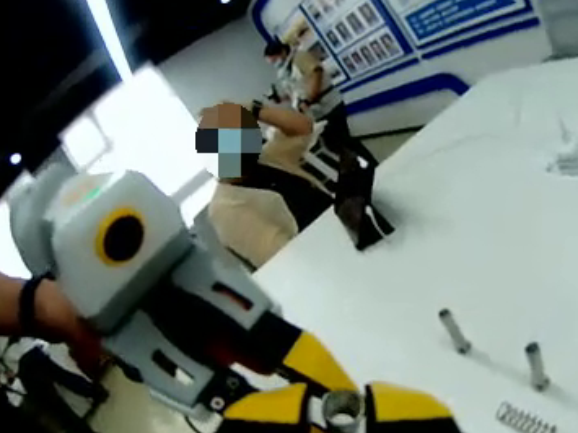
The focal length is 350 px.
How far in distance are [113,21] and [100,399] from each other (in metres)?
3.474

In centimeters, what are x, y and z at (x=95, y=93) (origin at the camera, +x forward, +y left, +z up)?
(387.2, 266.1, 163.0)

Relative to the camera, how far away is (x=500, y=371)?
0.232m

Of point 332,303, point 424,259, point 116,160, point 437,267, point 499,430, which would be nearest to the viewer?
point 499,430

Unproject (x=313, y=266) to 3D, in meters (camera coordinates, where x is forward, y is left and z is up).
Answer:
(0.624, -0.044, -0.091)

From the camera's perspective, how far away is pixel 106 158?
4.038m

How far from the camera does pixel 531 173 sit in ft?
1.361

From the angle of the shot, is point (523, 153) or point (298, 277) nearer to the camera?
point (523, 153)

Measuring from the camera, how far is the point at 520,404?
0.194 meters

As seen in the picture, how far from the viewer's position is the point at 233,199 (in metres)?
1.084

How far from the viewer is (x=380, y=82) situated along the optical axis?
3.226 meters

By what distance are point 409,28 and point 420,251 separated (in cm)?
263.5

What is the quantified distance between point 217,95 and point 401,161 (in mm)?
4130

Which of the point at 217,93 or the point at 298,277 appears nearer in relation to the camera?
the point at 298,277

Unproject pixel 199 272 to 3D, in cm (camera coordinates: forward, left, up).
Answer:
(18.0, 4.9, -3.0)

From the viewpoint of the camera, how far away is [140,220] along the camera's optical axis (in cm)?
14.7

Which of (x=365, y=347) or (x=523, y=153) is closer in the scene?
(x=365, y=347)

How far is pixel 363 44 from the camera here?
2991 mm

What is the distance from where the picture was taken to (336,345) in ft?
1.330

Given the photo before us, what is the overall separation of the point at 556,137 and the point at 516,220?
223 millimetres

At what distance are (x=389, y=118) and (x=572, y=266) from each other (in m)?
3.558

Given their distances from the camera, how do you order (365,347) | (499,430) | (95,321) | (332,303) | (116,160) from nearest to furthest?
(95,321), (499,430), (365,347), (332,303), (116,160)

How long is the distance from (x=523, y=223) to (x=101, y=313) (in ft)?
1.432
